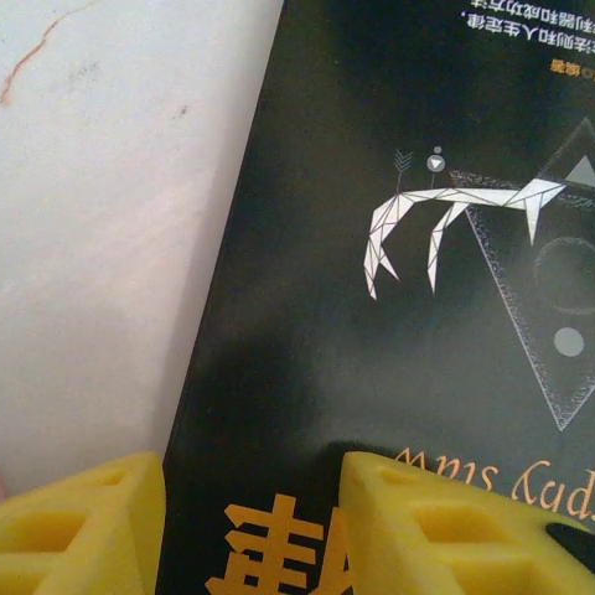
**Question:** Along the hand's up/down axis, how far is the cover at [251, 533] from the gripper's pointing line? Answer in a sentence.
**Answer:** Shift 0.7 cm down to line up.

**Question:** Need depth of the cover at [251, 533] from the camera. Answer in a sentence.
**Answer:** It's 9.1 cm away.

